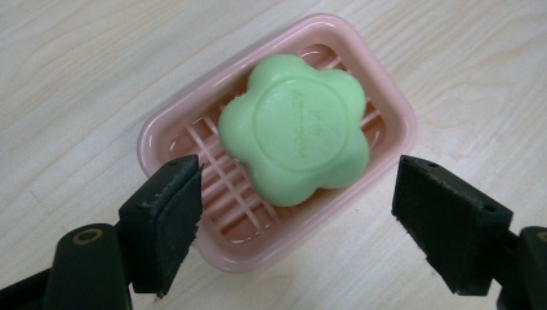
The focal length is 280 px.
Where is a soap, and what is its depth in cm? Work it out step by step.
Location: (294, 127)
Edge pixels: (254, 68), (346, 186)
Size in the image = √((346 - 254)² + (186 - 68)²) = 150 px
Actual size ≈ 6.4 cm
Distance from the camera = focal length × actual size / size in the image = 280 × 6.4 / 150 = 11.9 cm
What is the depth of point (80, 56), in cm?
15.8
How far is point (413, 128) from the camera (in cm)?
13.8
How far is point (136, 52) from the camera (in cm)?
16.1
